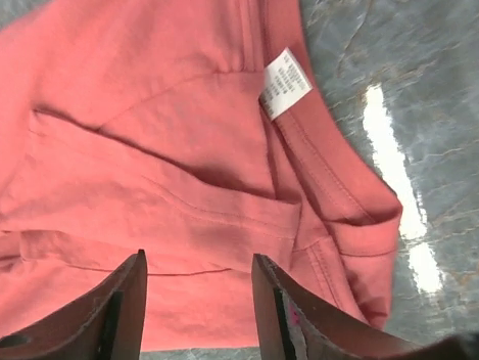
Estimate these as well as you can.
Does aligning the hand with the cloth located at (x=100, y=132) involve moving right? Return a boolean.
false
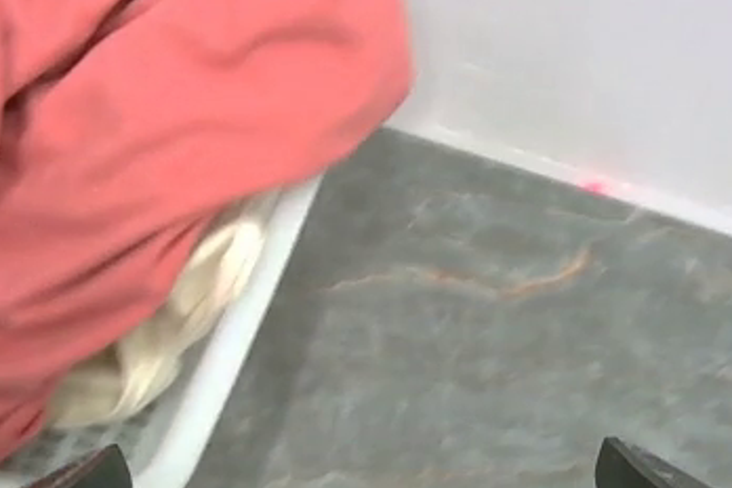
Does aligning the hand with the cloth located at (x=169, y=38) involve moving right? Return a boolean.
false
